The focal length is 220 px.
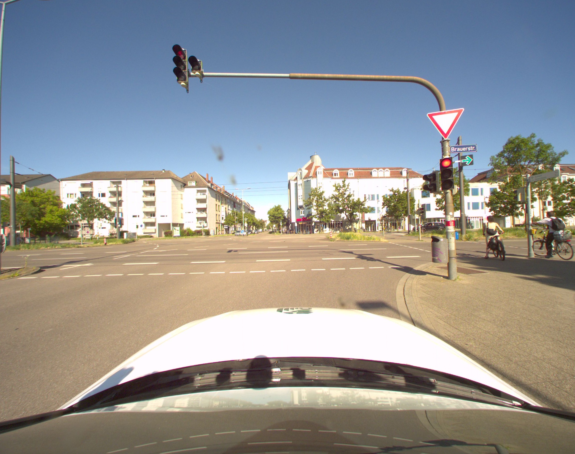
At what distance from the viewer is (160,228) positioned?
55.8m

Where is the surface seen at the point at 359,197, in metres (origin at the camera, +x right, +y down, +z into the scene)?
(17.64, -7.24, 55.59)

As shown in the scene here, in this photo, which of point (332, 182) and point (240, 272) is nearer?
point (240, 272)

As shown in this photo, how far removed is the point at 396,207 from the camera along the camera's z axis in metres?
41.6

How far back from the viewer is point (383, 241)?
18.0 meters

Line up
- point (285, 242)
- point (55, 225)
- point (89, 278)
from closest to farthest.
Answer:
1. point (89, 278)
2. point (285, 242)
3. point (55, 225)

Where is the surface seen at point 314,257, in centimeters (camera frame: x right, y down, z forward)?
(109, 149, 1022)

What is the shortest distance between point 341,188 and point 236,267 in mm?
44979

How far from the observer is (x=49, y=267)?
9306mm

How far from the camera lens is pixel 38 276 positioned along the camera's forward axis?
7442 millimetres

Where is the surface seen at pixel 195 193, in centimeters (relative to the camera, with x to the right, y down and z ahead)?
(-2739, -912, 6156)

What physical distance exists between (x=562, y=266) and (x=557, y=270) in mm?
949

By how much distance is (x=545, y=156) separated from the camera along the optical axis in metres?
17.0

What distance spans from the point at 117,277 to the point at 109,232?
5995 cm

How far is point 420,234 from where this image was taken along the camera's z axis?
18178mm

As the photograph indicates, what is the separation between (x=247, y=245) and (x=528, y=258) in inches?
632

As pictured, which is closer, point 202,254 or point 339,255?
point 339,255

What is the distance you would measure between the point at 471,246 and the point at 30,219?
74.9 meters

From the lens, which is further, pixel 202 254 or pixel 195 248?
pixel 195 248

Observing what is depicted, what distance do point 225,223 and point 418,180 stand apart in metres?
56.0

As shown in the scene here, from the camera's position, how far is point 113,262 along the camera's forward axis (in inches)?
408

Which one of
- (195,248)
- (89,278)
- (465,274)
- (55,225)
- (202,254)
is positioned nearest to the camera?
(465,274)

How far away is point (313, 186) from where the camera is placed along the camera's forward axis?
5424 cm
